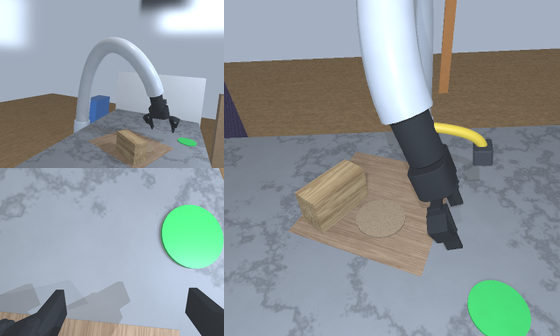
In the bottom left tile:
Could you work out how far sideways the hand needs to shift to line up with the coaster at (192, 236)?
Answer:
9.2 centimeters right
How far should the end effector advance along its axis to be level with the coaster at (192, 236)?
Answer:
8.3 centimeters
